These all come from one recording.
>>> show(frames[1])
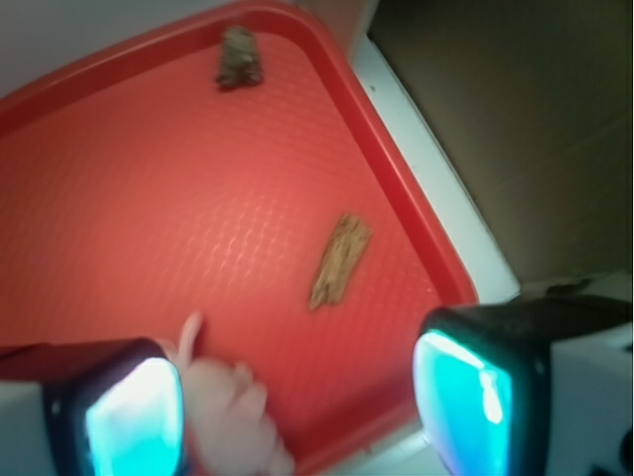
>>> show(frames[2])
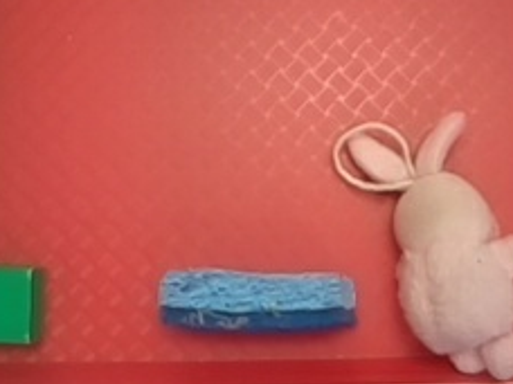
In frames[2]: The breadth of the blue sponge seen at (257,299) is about 2 cm.
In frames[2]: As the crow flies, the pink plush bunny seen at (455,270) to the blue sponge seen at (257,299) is 8 cm.
